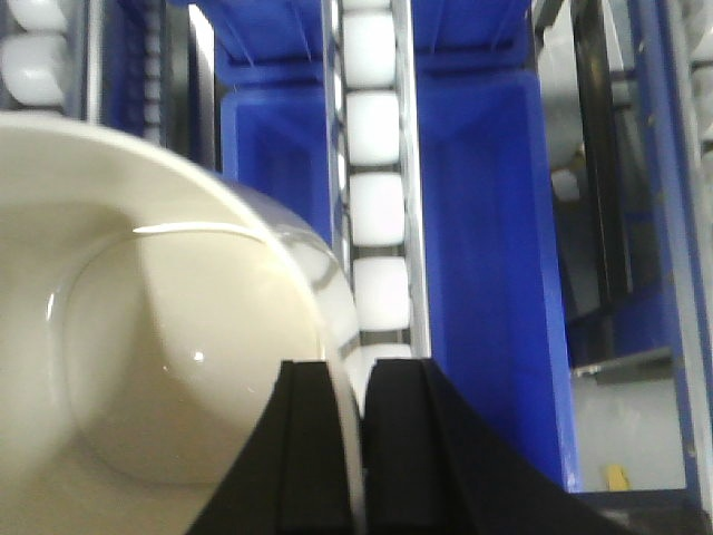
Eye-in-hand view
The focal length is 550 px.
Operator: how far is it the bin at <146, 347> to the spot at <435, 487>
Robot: ~127 mm
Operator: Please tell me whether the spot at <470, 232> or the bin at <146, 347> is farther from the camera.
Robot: the spot at <470, 232>
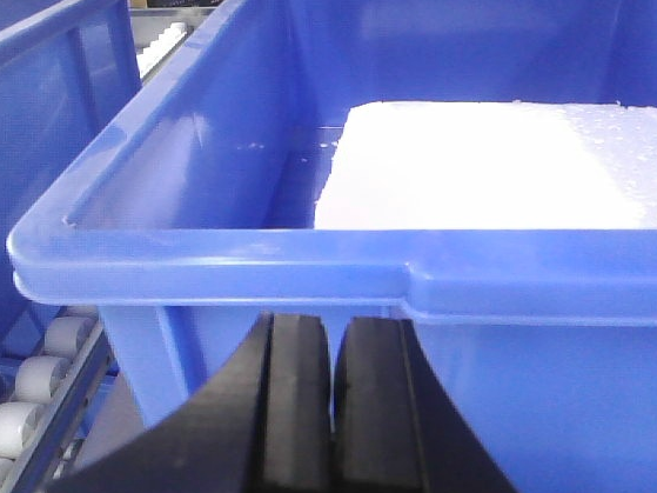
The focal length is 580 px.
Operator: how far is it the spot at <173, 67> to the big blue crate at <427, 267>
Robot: ~199 mm
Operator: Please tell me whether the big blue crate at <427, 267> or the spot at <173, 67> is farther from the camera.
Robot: the spot at <173, 67>
